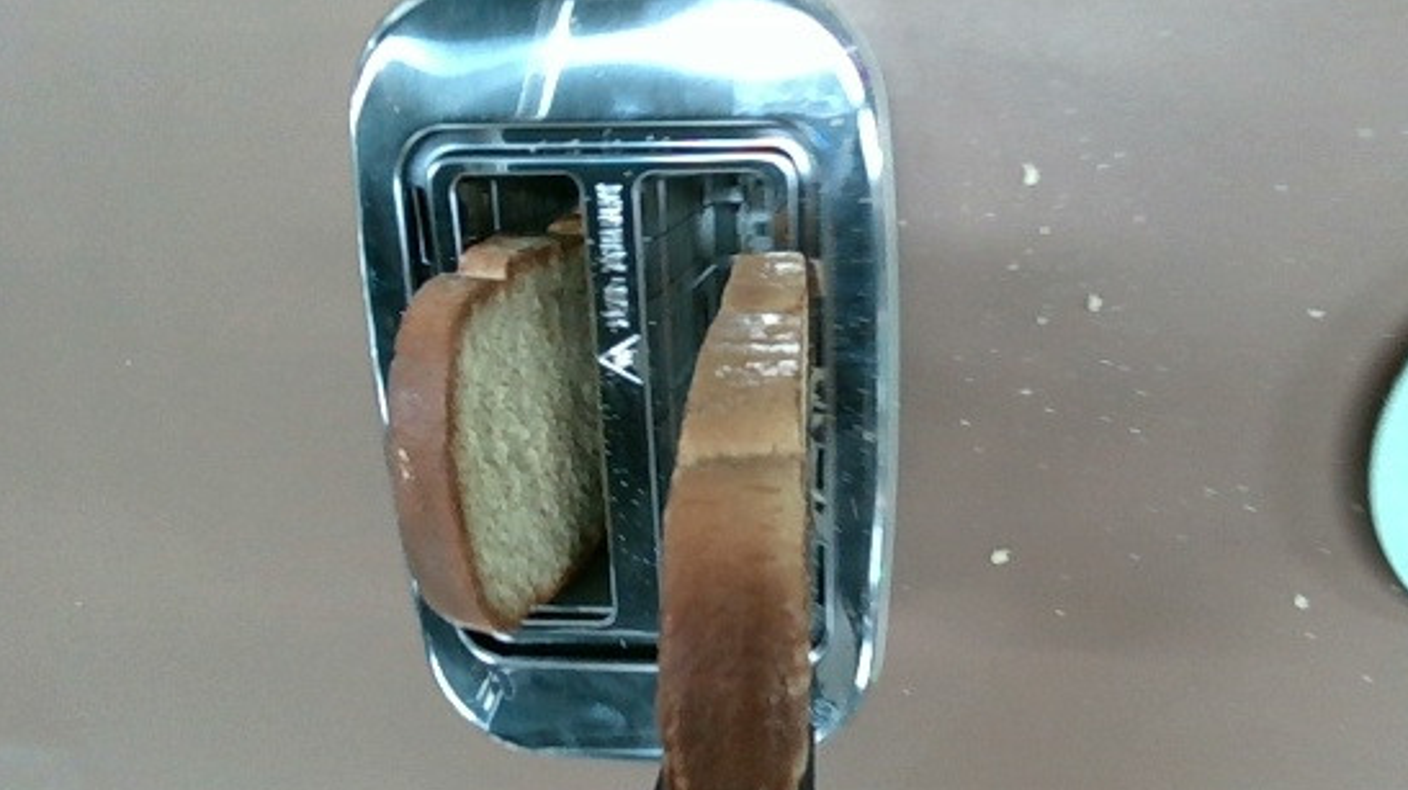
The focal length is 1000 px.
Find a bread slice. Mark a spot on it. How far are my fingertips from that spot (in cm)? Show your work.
Where the fingertips would meet: pixel (740, 776), depth ≈ 16.4 cm
Bread slice: pixel (495, 407), depth ≈ 26.4 cm
Ahead = object depth - fingertip depth = 26.4 - 16.4 = 10.0 cm
Right of the fingertips ≈ -7.1 cm
Down from the fingertips ≈ -6.0 cm
Distance = √(ahead² + right² + down²) = √(10.0² + (-7.1)² + (-6.0)²) = 13.7 cm
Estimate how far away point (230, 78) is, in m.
0.447
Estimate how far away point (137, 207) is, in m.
0.468
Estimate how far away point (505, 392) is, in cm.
26.9
